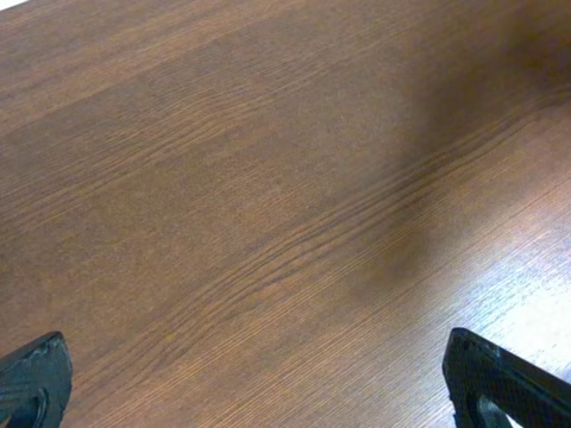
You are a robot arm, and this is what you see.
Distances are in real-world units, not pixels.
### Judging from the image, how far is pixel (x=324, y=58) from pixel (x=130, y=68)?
217mm

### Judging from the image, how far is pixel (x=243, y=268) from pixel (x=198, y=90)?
198mm

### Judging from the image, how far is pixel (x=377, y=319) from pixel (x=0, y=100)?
432mm

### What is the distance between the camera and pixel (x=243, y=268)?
360mm

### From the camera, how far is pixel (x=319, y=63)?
447mm

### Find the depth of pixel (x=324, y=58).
450mm

